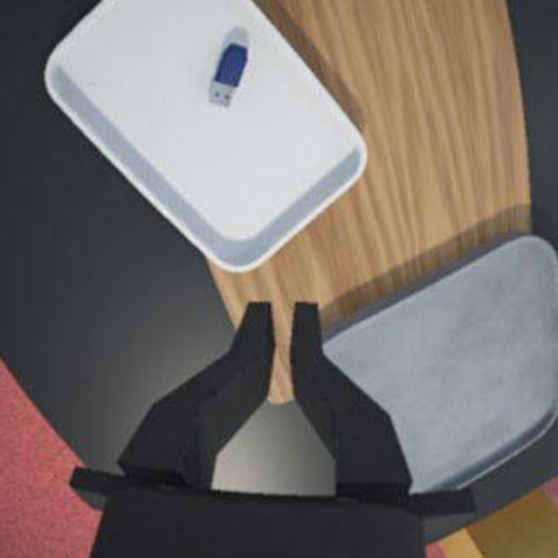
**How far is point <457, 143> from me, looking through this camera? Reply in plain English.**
Around 0.247 m.

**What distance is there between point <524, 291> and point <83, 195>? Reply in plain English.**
It's about 0.336 m.

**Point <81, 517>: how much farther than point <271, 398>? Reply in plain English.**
It's 1.373 m farther away.

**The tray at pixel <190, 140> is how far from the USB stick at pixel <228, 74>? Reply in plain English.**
Roughly 0.042 m.

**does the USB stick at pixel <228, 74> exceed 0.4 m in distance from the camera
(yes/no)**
no

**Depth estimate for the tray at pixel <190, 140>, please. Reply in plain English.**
I'd estimate 0.221 m.

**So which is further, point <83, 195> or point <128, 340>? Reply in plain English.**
Point <128, 340> is further.

